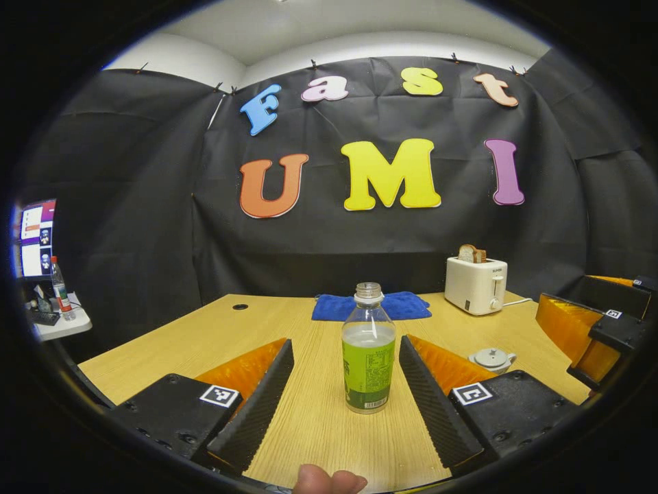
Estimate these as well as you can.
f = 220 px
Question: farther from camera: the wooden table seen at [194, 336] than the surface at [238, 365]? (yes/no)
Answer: yes

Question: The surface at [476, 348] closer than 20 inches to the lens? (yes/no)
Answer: yes

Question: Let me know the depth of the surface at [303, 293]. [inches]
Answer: 30.1 inches

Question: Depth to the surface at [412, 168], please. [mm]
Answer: 680 millimetres

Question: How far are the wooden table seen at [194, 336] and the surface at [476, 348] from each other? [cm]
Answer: 61.2 centimetres

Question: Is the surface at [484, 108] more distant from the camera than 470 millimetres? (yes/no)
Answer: yes

